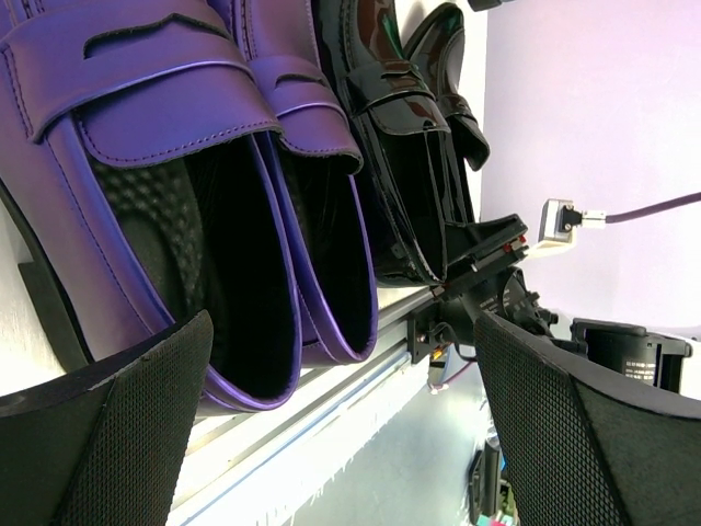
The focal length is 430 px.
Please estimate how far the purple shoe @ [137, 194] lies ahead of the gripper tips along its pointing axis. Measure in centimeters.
That'd be 7.0 cm.
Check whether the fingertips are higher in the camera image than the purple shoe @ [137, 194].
No.
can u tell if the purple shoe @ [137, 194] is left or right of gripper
I'm going with left.
